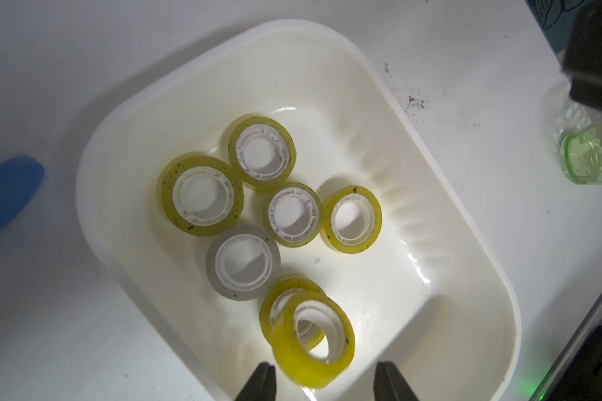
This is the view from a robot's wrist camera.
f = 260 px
Compared with the fingertips, the storage box at x=422, y=320 sits off to the side by 3.2 inches right.
Measured along the approach axis, the fingertips are short of the storage box at x=422, y=320 by 3.9 inches.
